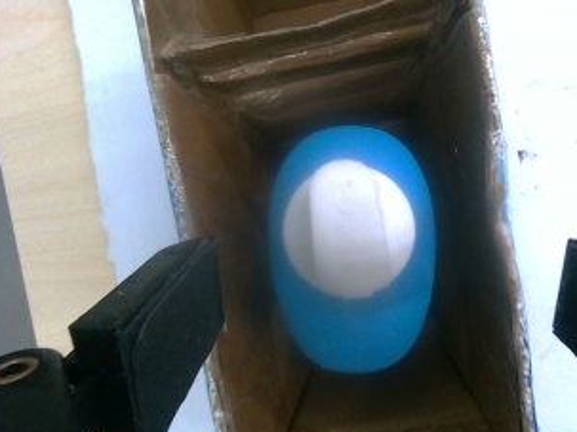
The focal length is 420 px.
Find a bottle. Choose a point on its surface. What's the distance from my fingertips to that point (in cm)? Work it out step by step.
Where the fingertips would meet: at (382, 256), depth ≈ 11.4 cm
Bottle: at (353, 257), depth ≈ 9.5 cm
Ahead = object depth - fingertip depth = 9.5 - 11.4 = -1.9 cm
Right of the fingertips ≈ -0.8 cm
Down from the fingertips ≈ -0.1 cm
Distance = sqrt(ahead^2 + right^2 + down^2) = sqrt((-1.9)^2 + (-0.8)^2 + (-0.1)^2) = 2.1 cm
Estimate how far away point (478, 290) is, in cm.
15.2
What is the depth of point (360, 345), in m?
0.127
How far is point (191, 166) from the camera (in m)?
0.140
